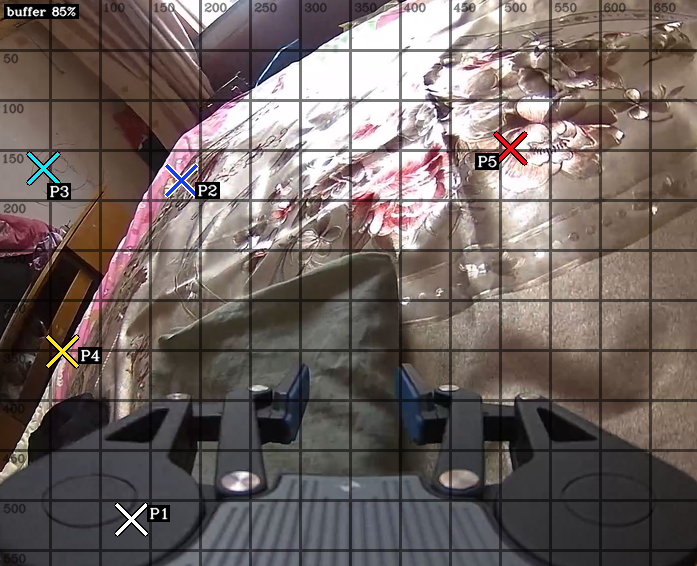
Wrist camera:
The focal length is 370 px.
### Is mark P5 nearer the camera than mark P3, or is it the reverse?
Mark P5

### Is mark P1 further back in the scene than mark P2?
No

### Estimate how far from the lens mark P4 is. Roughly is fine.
97 centimetres

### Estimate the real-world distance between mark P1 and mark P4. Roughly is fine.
134 centimetres

